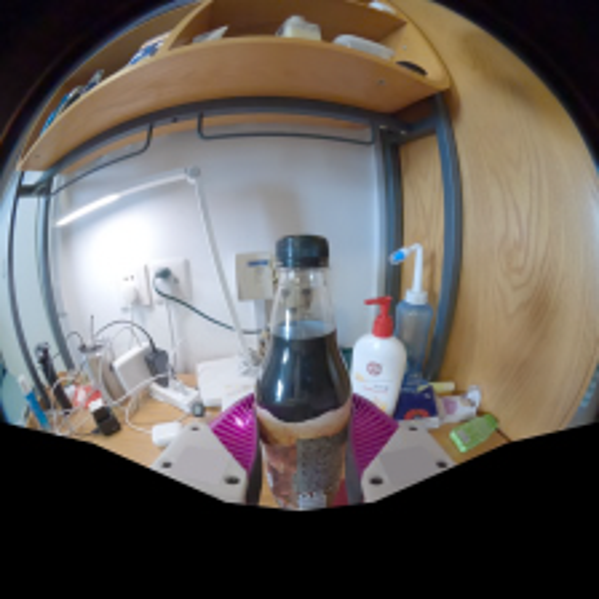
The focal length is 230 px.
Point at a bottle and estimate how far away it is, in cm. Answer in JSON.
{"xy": [303, 386], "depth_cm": 9.2}
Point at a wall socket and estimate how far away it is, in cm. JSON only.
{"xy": [180, 284], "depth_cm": 42.2}
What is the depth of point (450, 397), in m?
0.321
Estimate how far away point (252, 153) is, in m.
0.394
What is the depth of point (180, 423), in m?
0.293
